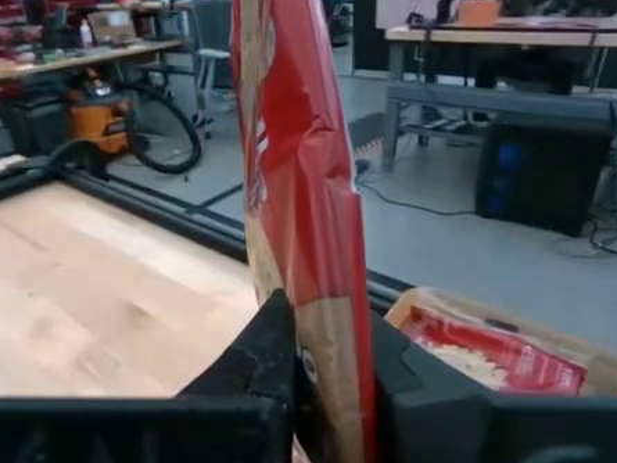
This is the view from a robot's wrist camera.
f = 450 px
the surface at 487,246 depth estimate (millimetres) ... 2042
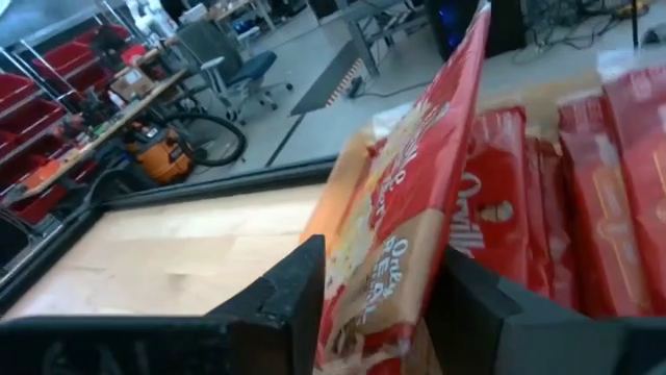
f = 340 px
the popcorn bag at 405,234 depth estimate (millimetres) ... 85
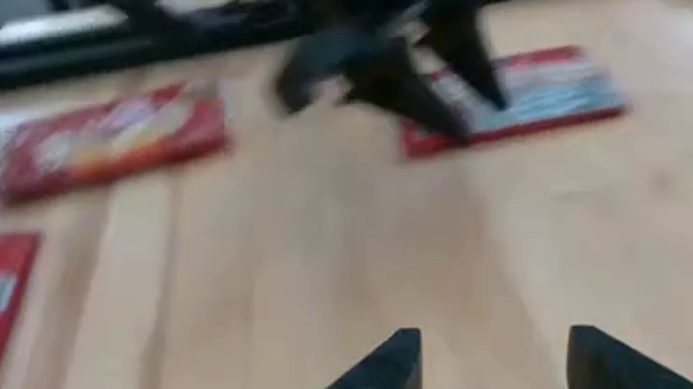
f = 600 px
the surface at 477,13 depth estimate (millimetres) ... 363
